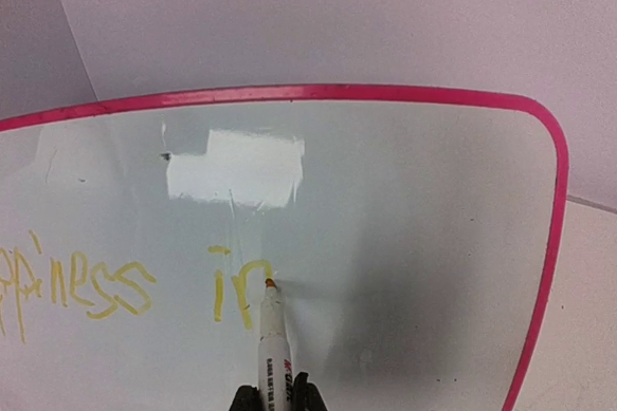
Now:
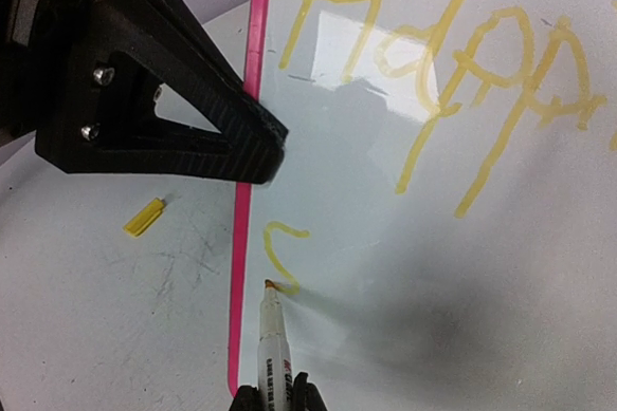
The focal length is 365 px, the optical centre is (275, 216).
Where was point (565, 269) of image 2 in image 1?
[77, 366]
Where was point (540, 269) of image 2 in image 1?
[68, 367]
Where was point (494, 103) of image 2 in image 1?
[11, 293]
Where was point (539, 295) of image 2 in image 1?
[77, 379]
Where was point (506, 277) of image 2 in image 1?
[59, 372]
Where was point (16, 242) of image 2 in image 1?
out of view
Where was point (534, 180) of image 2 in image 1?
[39, 325]
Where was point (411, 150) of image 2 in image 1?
[0, 318]
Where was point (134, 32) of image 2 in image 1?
out of view
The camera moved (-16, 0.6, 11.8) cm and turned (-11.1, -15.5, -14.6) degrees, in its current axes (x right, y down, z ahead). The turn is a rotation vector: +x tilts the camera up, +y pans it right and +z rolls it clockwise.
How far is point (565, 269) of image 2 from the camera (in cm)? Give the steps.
Same point in image 1: (77, 366)
Lens distortion: too large to triangulate
Depth ~ 8.7 cm
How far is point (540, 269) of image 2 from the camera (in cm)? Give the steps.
Same point in image 1: (68, 367)
Lens distortion: too large to triangulate
Depth ~ 9.1 cm
